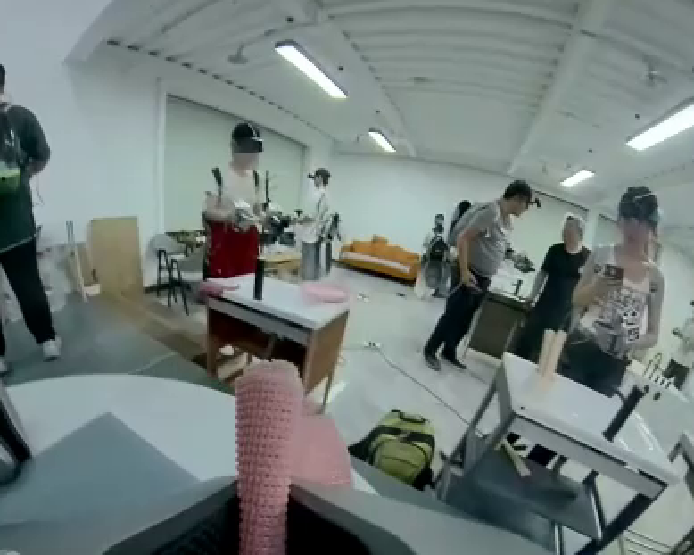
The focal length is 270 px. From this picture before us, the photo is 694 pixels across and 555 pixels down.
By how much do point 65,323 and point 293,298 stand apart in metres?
1.88

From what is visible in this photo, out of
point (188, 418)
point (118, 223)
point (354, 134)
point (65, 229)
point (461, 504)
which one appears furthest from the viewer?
point (354, 134)

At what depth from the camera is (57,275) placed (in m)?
1.48

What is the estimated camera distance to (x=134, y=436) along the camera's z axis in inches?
5.45

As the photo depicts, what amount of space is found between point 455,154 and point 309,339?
5947mm

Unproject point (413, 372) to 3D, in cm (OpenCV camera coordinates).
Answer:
(62.7, 82.7, 240.7)

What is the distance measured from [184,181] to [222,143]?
3.130 ft

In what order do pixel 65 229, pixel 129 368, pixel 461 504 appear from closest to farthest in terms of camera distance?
pixel 461 504 < pixel 129 368 < pixel 65 229

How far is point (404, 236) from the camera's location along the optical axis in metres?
6.51

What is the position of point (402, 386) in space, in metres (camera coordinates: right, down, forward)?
(0.483, 0.860, 2.135)

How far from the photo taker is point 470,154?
5426 mm

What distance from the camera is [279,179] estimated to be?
5.40 m

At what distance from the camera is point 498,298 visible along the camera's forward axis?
283.6 cm

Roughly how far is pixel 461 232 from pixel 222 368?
7.050 feet

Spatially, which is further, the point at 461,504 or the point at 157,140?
the point at 157,140

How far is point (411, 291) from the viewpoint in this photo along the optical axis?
18.489ft

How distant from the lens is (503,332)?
282.7cm

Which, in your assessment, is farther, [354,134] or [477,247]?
[354,134]

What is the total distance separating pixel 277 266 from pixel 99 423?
4.08 meters

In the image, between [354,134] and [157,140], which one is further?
[354,134]

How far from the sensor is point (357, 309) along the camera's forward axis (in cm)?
378.4

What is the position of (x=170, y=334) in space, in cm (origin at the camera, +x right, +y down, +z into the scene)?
(-134.9, 40.2, 173.9)

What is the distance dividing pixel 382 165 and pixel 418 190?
1.00m
